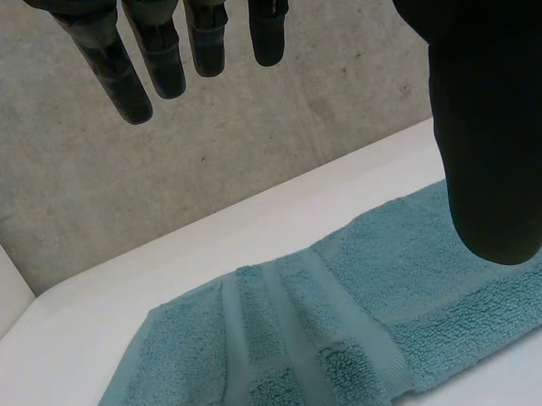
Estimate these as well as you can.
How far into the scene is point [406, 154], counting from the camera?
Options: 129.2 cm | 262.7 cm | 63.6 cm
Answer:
63.6 cm
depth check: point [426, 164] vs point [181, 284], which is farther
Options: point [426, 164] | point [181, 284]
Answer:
point [426, 164]
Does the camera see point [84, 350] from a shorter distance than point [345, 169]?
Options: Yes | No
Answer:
Yes
